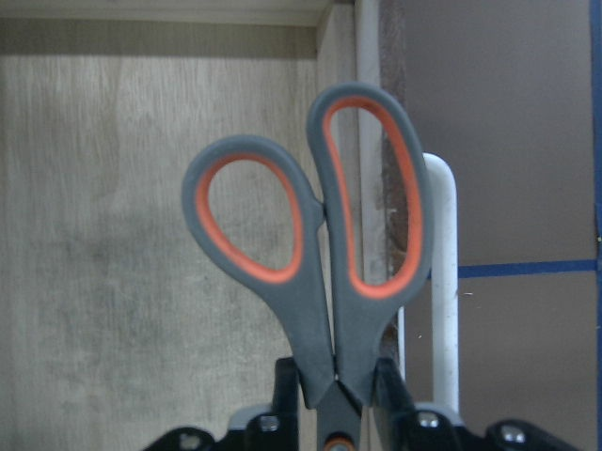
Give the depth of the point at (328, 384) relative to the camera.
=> 14.3 centimeters
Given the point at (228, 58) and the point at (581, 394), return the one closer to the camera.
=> the point at (228, 58)
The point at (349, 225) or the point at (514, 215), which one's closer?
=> the point at (349, 225)
